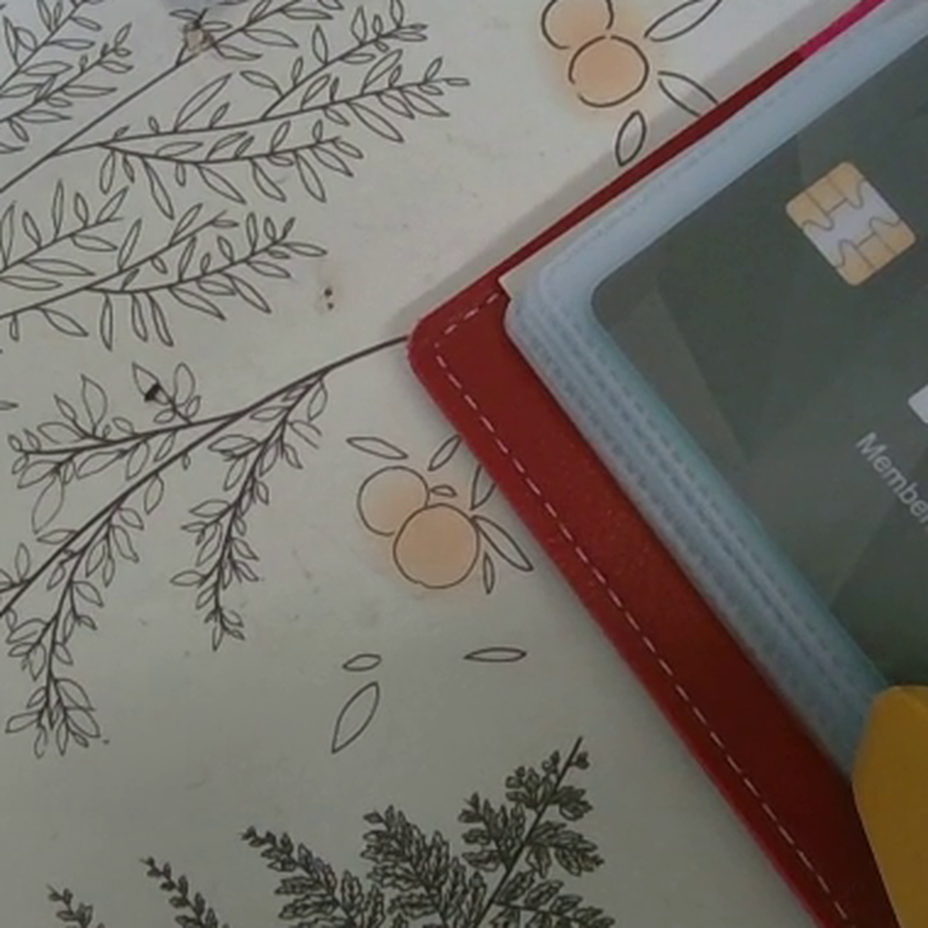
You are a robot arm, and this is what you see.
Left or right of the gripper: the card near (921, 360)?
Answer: Right
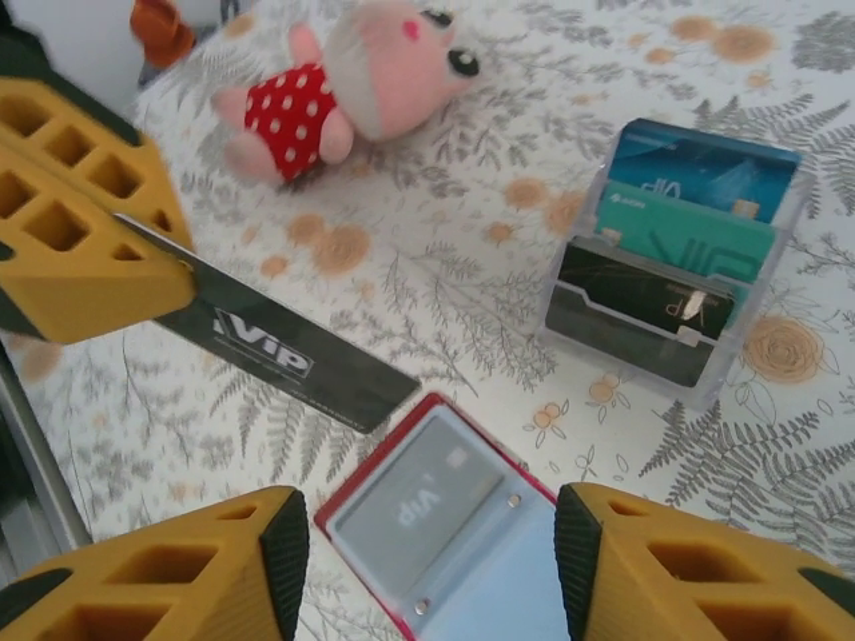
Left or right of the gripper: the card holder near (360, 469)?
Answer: Left
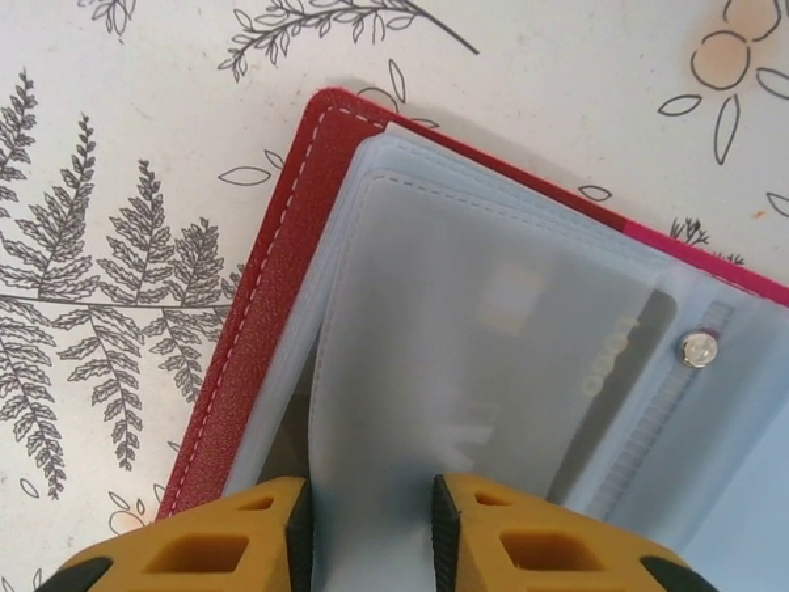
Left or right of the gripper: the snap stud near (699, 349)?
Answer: Right
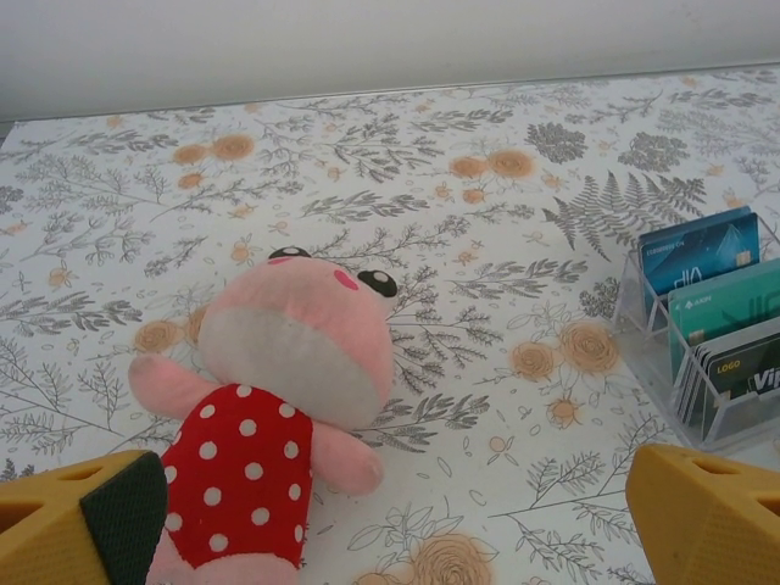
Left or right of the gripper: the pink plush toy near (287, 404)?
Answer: Left
